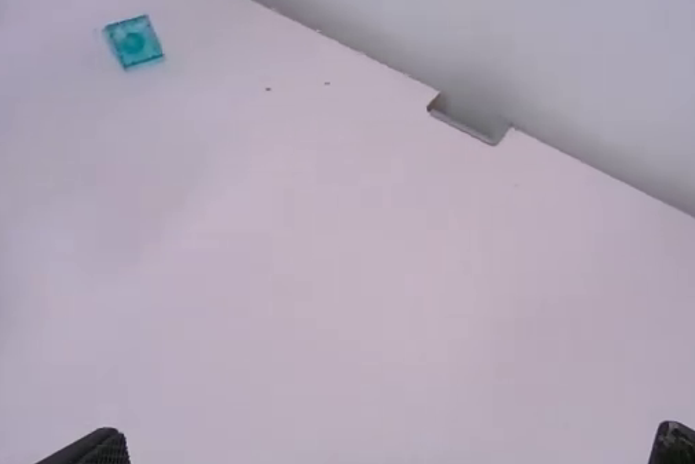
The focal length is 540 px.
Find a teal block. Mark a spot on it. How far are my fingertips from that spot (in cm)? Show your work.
Where the fingertips would meet: at (388, 456), depth ~ 9.5 cm
Teal block: at (132, 39), depth ~ 41.7 cm
Forward = object depth - fingertip depth = 41.7 - 9.5 = 32.2 cm
Right of the fingertips ~ -19.6 cm
Down from the fingertips ~ -20.5 cm
Distance = sqrt(forward**2 + right**2 + down**2) = sqrt(32.2**2 + (-19.6)**2 + (-20.5)**2) = 42.9 cm
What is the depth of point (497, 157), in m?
0.413
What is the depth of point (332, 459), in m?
0.272
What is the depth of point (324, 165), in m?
0.385
